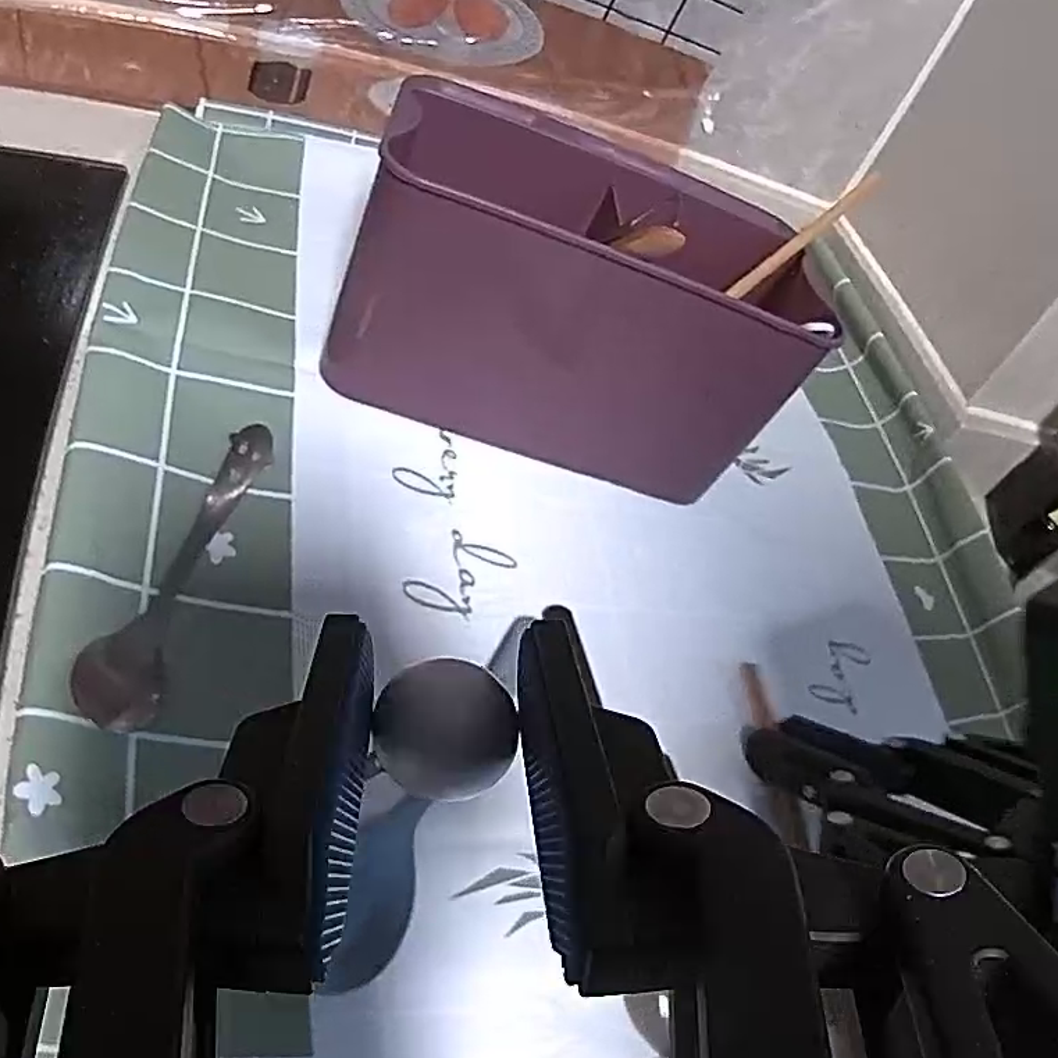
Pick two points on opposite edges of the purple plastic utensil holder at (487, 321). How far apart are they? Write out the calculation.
Physical span: about 13.6 cm
Edges: (538, 459), (639, 155)
Span in pixels = sqrt((639 - 538)^2 + (459 - 155)^2) = 320 px
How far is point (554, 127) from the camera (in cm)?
34.3
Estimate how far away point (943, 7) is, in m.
0.444
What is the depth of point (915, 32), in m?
0.459
